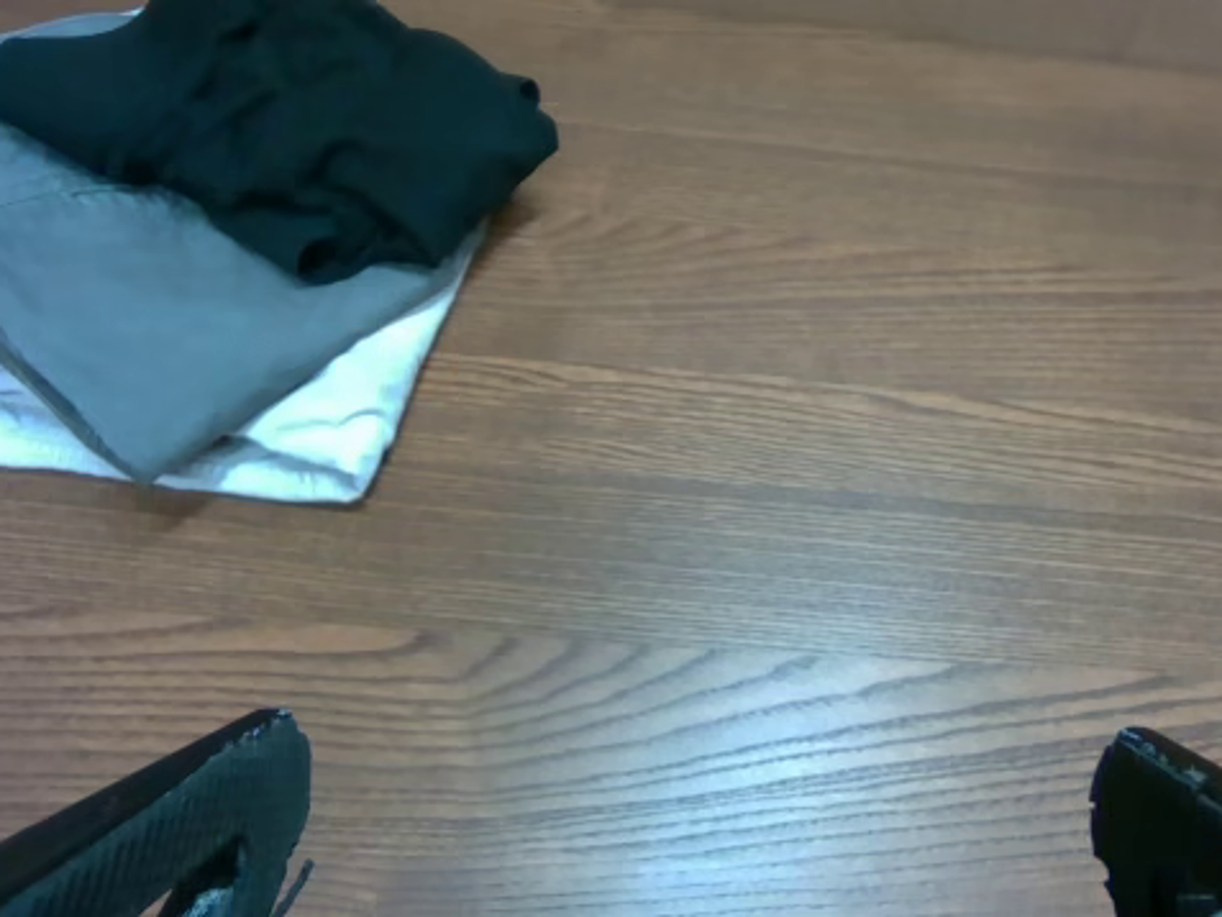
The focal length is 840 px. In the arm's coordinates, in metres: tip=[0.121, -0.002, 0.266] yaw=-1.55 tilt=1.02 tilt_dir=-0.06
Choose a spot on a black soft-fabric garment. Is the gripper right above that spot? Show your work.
Black soft-fabric garment: at (308, 113)
Where the gripper would land: (609, 913)
Offset right in the picture ~ -0.177 m
Offset up in the picture ~ 0.342 m
Picture right, in the arm's axes = (cos(yaw), sin(yaw)) = (cos(-1.55), sin(-1.55)) = (0.021, -1.000)
Picture up, in the arm's axes = (-sin(yaw), cos(yaw)) = (1.000, 0.021)
Move = offset right * picture right + offset up * picture up = -0.177 * (0.021, -1.000) + 0.342 * (1.000, 0.021) = (0.338, 0.184) m
Target = tip + move = (0.121, -0.002) + (0.338, 0.184) = (0.459, 0.182) m
Distance to move = sqrt(0.338**2 + 0.184**2) = 0.385 m
Lined up (within 0.02 m)? 0.385 >= 0.02, so no
